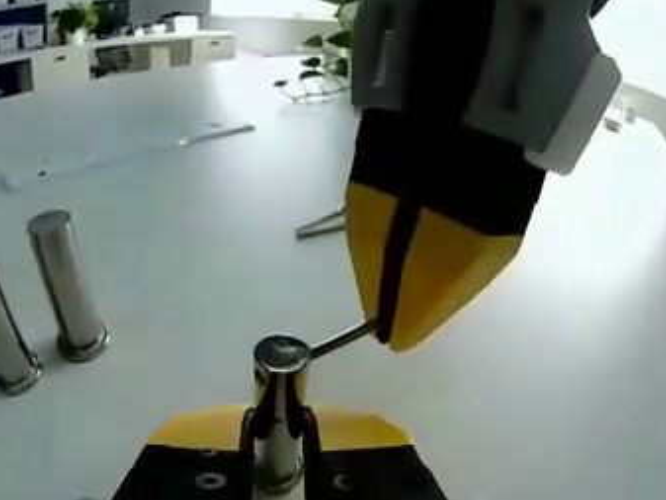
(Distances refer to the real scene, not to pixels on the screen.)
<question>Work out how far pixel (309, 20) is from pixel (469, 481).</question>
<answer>Close to 359.9cm.</answer>
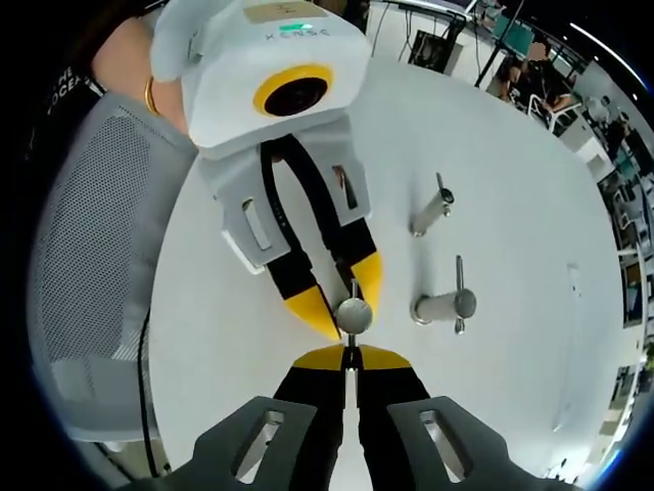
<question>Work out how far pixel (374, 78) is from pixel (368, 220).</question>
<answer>Close to 28.9cm.</answer>
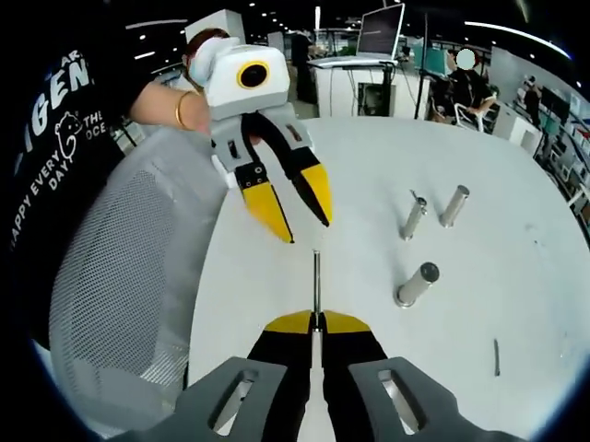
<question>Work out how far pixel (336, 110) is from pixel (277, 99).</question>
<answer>Close to 192.3cm.</answer>
